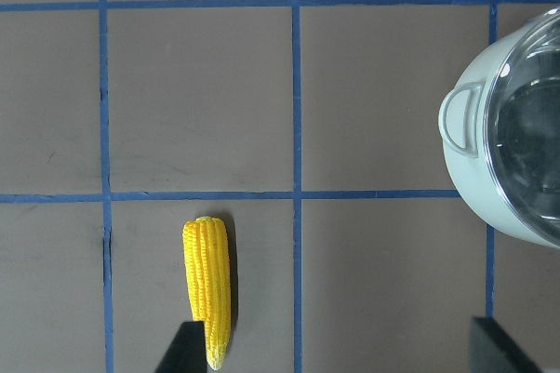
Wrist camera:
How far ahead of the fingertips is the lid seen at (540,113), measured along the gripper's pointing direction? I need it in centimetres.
Something like 34.7 cm.

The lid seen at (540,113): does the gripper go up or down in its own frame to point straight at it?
Move the gripper up.

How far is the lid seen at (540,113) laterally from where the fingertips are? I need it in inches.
Estimate: 10.5 in right.

